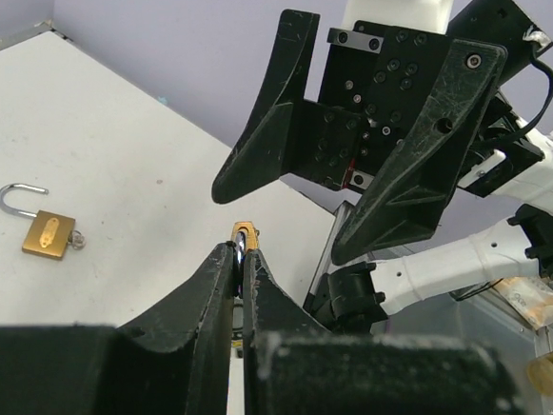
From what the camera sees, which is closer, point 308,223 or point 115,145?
point 115,145

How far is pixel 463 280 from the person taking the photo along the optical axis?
0.529 m

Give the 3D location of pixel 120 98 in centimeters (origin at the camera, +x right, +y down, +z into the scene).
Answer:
(-30.5, -21.2, 78.5)

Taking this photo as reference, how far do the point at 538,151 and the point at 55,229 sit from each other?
563mm

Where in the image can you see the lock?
(245,233)

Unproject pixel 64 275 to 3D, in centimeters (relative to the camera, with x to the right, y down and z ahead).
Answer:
(-28.6, 9.1, 53.6)

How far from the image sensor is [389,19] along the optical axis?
0.229 m

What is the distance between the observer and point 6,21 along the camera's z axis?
2.437ft

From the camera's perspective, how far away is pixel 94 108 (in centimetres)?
74.0

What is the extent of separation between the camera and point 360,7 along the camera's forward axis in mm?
236

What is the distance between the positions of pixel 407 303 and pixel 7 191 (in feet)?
1.906

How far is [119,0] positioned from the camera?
78.1cm

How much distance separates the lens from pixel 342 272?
59.1 cm

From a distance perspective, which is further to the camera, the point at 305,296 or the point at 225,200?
the point at 305,296

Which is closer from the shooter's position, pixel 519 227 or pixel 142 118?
pixel 519 227

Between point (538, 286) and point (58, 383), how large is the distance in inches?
43.94

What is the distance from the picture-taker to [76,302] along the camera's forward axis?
52.3 centimetres

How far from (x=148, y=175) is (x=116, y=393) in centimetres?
70.1
